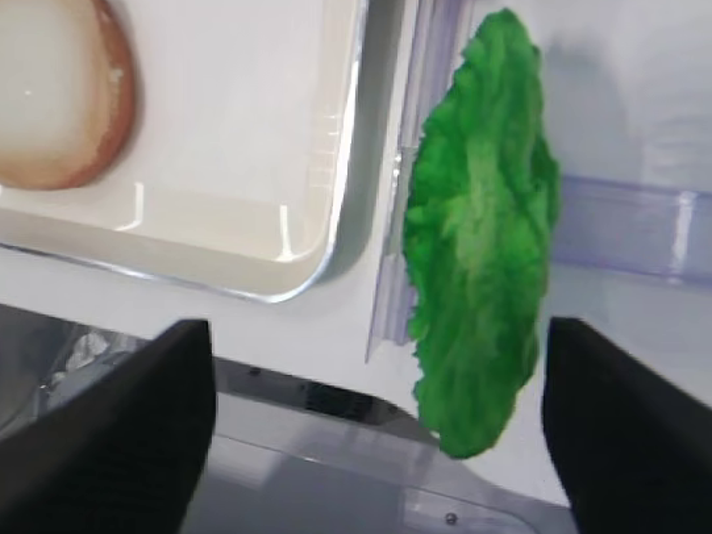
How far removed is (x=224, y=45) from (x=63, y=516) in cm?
22.8

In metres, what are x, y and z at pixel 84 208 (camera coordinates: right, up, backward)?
(-0.123, 0.027, -0.297)

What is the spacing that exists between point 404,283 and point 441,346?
66 mm

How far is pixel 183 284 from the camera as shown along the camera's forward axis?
26.5 cm

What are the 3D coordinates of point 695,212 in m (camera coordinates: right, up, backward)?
(0.121, 0.020, -0.226)

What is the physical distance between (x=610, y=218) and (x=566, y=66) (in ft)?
0.191

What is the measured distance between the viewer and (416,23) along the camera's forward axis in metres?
0.241

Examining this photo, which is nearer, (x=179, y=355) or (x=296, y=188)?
(x=179, y=355)

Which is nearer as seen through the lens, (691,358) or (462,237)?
(462,237)

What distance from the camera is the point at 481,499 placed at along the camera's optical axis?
1.687 ft

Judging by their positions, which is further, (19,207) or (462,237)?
(19,207)

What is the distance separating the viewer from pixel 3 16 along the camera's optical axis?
0.274 m

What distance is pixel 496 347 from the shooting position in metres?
0.144

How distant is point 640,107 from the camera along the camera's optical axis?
225 mm

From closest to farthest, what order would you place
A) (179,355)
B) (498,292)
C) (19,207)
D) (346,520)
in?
(179,355)
(498,292)
(19,207)
(346,520)

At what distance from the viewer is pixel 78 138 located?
0.896ft

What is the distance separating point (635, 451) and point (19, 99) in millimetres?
281

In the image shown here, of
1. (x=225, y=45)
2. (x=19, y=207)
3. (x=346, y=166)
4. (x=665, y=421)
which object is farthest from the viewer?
(x=19, y=207)

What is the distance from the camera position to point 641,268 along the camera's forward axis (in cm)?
23.5

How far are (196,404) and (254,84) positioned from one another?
18.0 centimetres

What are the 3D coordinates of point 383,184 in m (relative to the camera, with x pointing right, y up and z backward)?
(0.011, 0.033, -0.256)

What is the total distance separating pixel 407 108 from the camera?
0.248 meters

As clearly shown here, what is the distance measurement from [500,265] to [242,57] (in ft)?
0.559
